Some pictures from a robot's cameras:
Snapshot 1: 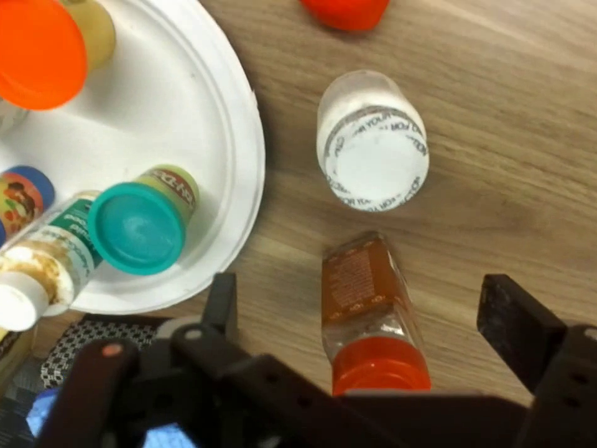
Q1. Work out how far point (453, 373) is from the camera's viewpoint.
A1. ~335 millimetres

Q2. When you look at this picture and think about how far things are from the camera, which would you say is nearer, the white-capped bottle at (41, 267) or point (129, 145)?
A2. the white-capped bottle at (41, 267)

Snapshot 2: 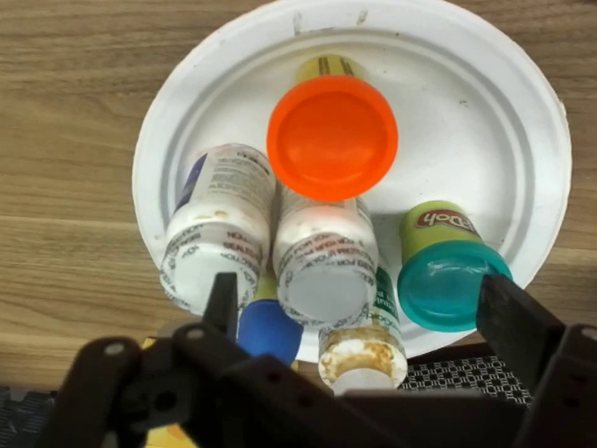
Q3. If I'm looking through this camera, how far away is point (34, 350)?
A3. ~337 millimetres

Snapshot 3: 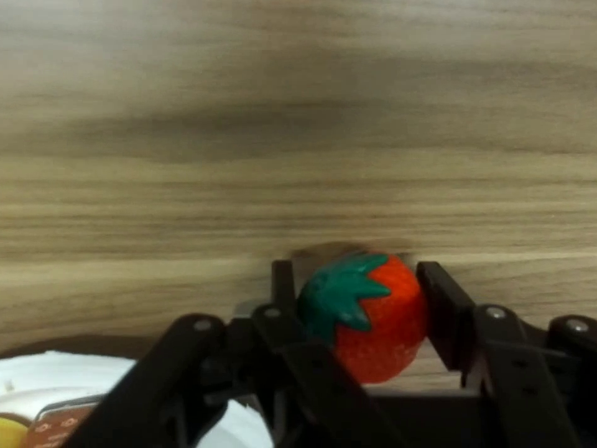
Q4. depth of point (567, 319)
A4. ~125 millimetres

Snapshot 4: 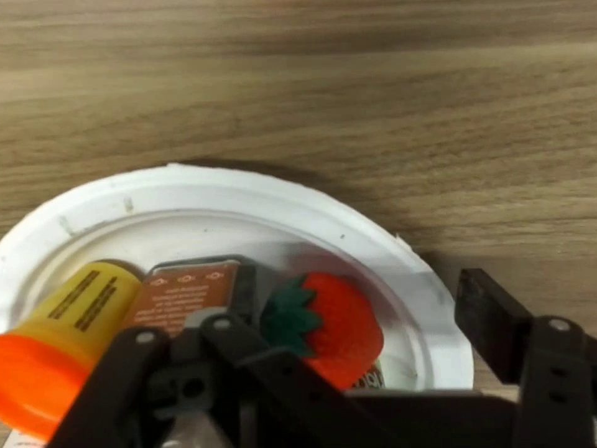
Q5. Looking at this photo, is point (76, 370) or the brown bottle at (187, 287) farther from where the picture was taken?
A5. the brown bottle at (187, 287)

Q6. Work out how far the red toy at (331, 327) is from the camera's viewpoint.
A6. ~161 millimetres

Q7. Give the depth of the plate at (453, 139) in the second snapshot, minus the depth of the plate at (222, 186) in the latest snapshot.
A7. 83 millimetres

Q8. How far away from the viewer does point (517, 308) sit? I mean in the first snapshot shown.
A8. ~139 millimetres

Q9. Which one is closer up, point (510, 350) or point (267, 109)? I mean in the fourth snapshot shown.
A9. point (510, 350)

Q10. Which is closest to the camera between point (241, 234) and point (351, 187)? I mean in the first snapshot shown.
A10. point (351, 187)

